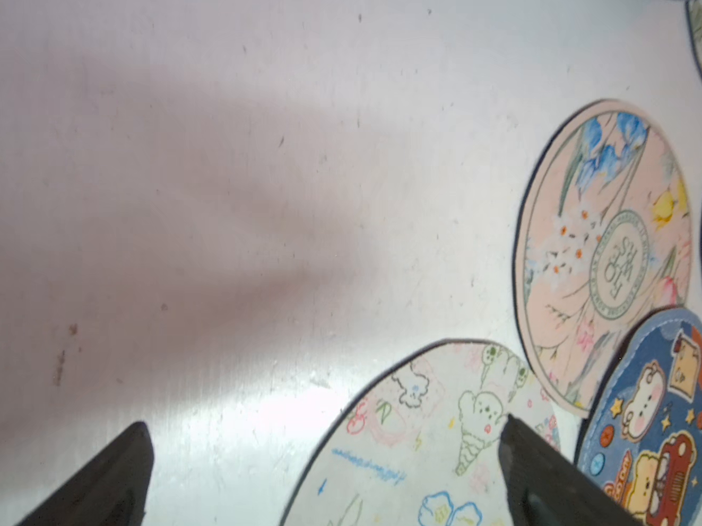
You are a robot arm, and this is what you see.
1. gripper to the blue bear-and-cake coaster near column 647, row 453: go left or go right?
Right
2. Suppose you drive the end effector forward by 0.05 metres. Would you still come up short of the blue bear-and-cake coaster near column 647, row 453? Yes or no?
Yes
